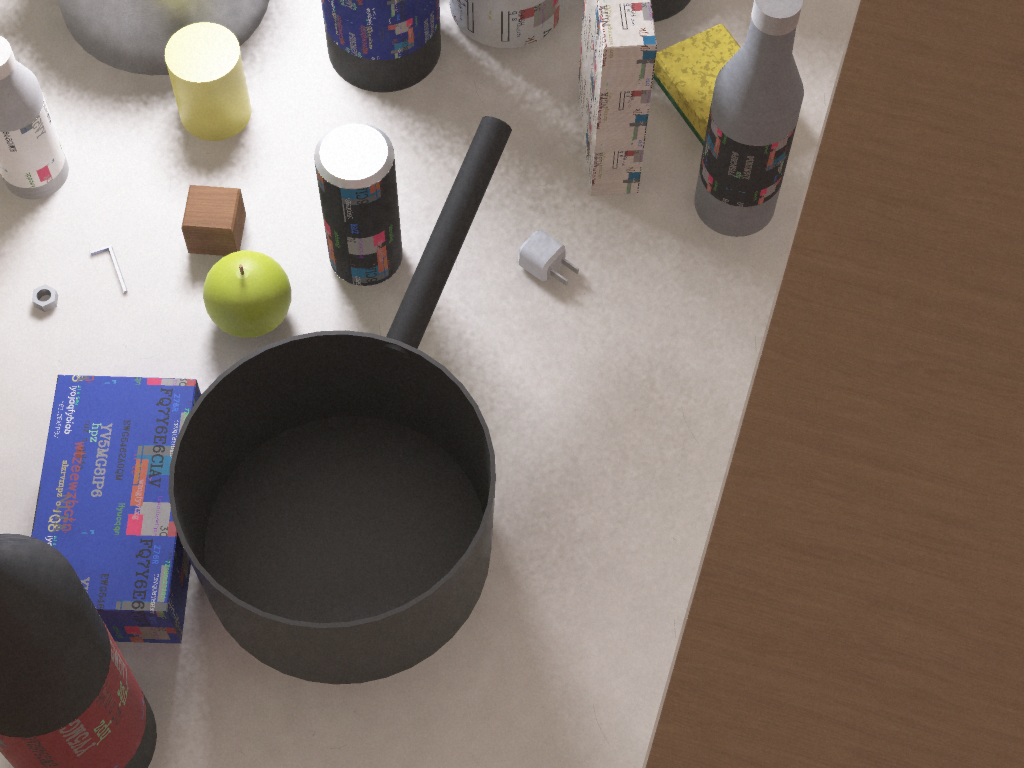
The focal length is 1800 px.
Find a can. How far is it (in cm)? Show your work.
Position in the image: (359, 203)
Edge pixels: (322, 209), (397, 199)
Size in the image = sqrt((397 - 322)**2 + (209 - 199)**2) = 76 px
Real size ~ 5.1 cm
Depth = focal length * real size / size in the image = 1800 * 5.1 / 76 = 120.8 cm
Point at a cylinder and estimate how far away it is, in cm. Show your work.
Position in the image: (208, 81)
Edge pixels: (195, 23), (223, 139)
Size in the image = sqrt((223 - 195)**2 + (139 - 23)**2) = 119 px
Real size ~ 8.8 cm
Depth = focal length * real size / size in the image = 1800 * 8.8 / 119 = 133.1 cm
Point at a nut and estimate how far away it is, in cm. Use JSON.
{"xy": [43, 292], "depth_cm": 128.6}
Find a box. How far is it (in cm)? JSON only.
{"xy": [616, 91], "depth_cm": 122.0}
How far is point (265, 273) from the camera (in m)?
1.24
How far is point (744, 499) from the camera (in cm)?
224.4
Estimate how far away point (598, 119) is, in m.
1.25
